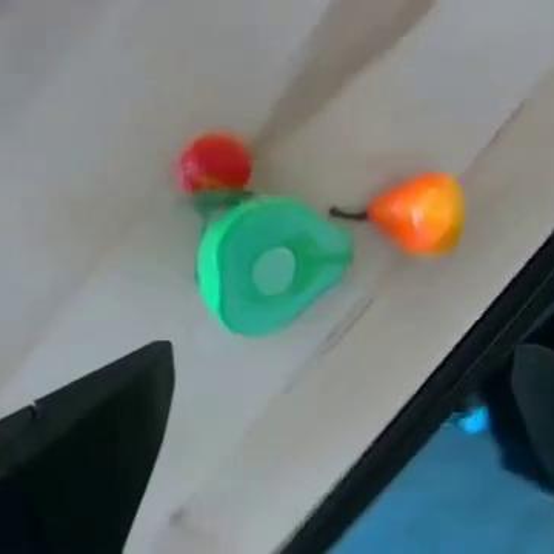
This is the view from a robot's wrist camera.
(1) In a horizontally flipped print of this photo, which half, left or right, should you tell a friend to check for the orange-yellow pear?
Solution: left
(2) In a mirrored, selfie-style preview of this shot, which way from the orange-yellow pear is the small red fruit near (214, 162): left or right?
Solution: right
